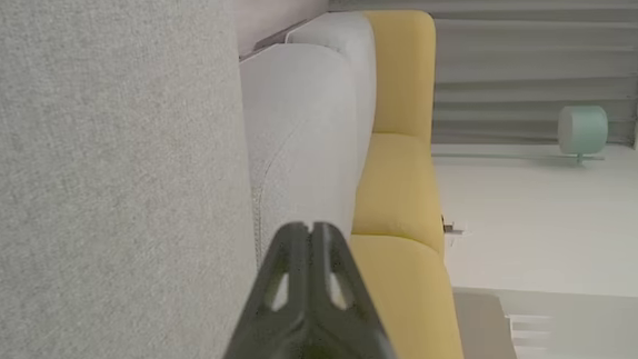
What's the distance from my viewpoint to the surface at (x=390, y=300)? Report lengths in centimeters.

141.9 cm

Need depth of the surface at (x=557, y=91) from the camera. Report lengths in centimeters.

359.9 cm

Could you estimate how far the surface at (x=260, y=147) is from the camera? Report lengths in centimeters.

69.2 cm

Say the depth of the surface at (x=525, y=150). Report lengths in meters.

3.650 m

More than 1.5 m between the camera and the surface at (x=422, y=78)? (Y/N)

Y

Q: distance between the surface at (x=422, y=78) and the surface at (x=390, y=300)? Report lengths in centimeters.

166.0 cm

